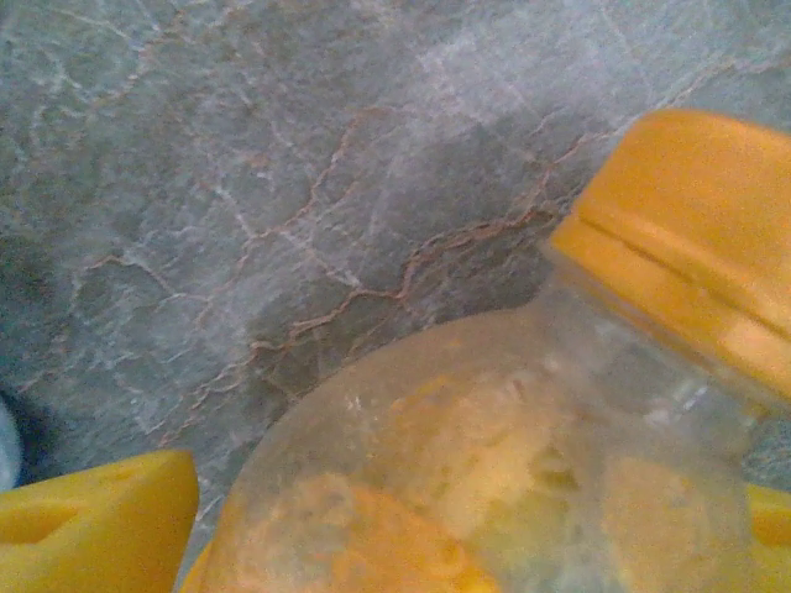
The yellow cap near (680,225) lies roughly 0.065 m from the fingertips.
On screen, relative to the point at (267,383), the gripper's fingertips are lower.
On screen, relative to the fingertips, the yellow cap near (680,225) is higher.
